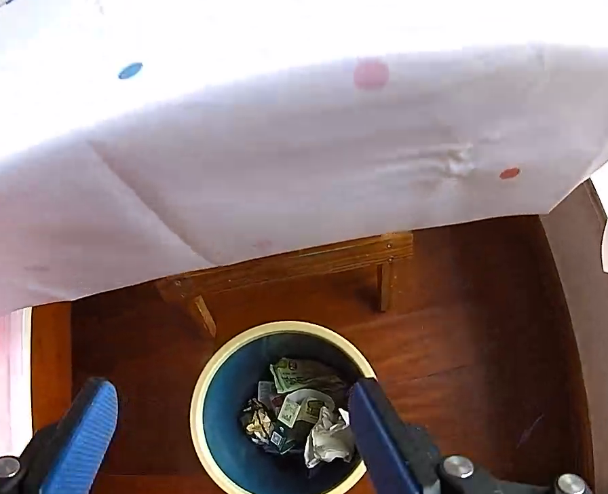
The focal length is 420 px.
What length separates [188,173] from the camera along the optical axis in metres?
0.183

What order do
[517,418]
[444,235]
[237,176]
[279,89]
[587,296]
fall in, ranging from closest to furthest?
[279,89] → [237,176] → [587,296] → [517,418] → [444,235]

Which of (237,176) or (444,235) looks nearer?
(237,176)

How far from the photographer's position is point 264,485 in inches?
20.45

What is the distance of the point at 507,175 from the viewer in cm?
22.8

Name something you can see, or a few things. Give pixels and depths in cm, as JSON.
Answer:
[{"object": "low wooden stool", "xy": [285, 267], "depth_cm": 63.7}]

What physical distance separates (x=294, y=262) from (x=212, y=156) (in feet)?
1.523

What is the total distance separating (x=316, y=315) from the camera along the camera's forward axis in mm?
806

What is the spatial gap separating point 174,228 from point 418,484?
0.188 m

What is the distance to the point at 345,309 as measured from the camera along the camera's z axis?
2.639 ft

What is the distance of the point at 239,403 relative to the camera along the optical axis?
2.089 ft

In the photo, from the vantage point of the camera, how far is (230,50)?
162mm

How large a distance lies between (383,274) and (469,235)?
245 millimetres

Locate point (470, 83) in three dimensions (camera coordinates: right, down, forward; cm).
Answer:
(7.3, -6.9, 15.9)

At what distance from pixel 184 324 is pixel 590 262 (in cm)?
77.9

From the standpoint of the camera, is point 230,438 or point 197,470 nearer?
point 230,438

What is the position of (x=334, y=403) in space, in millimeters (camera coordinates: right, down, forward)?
(56, 252, 648)

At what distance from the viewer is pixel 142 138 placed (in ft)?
0.521
